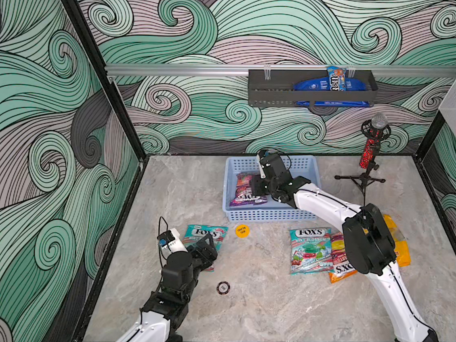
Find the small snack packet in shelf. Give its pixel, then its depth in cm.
(337, 75), 92.8 cm
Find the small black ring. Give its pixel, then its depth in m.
(223, 288), 0.875 m
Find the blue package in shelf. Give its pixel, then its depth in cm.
(318, 83), 94.4 cm
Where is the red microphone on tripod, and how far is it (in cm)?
(374, 130), 97.7 cm
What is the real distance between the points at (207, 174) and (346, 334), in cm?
74.3
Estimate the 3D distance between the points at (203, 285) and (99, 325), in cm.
29.4
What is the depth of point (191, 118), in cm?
114.6
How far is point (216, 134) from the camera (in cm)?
124.2
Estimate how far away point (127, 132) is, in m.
1.151
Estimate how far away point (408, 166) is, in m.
1.211
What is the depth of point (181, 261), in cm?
66.2
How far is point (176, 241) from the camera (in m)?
0.766
